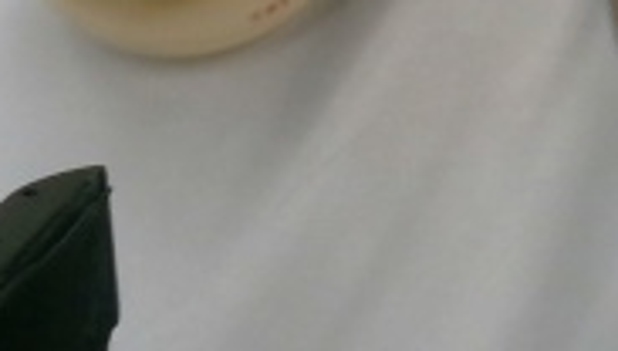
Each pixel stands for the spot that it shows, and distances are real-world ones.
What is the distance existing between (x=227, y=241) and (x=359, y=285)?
1.47 inches

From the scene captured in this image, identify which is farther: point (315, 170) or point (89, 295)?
point (315, 170)

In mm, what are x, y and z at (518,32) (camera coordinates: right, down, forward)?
(60, -41, 206)

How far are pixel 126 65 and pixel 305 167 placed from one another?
6.4 cm

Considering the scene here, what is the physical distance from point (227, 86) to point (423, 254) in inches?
2.91

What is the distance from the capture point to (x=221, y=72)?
0.21 m

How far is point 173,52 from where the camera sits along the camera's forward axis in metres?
0.20

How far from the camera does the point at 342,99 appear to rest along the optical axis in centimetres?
20.6

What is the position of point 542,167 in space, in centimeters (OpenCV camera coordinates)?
(6.2, -0.2, 19.3)

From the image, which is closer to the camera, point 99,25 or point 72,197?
point 72,197

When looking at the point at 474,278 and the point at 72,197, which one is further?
the point at 474,278

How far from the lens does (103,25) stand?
19.3 centimetres

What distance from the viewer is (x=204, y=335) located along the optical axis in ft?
0.63

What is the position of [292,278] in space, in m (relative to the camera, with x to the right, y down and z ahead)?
(-0.004, 0.027, 0.193)

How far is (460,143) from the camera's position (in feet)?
0.65

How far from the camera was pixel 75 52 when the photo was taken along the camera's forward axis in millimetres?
222

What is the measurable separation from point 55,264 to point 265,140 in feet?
0.42

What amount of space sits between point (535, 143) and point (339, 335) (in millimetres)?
73

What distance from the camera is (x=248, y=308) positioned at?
0.628 feet

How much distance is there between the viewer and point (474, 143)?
19.8 cm
